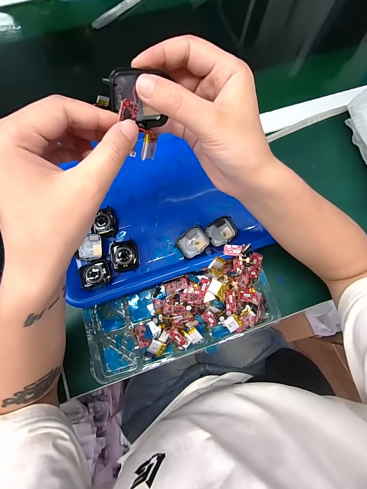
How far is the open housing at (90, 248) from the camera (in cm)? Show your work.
Endpoints: (89, 233), (89, 261)
Actual size ~ 3.9 cm
Apparent size = 261 - 233 = 28 px
Focal length ~ 230 px
Distance = focal length * actual size / apparent size = 230 * 3.9 / 28 = 32.0 cm
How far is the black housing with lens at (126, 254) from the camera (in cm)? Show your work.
Endpoints: (124, 241), (124, 272)
Actual size ~ 4.4 cm
Apparent size = 272 - 241 = 31 px
Distance = focal length * actual size / apparent size = 230 * 4.4 / 31 = 32.6 cm
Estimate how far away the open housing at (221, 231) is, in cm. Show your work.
Endpoints: (209, 240), (234, 225)
Actual size ~ 4.2 cm
Apparent size = sqrt((234 - 209)**2 + (240 - 225)**2) = 29 px
Distance = focal length * actual size / apparent size = 230 * 4.2 / 29 = 33.3 cm
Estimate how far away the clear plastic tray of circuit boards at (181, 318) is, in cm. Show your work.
Endpoints: (89, 352), (266, 280)
Actual size ~ 25.9 cm
Apparent size = sqrt((266 - 89)**2 + (352 - 280)**2) = 191 px
Distance = focal length * actual size / apparent size = 230 * 25.9 / 191 = 31.2 cm
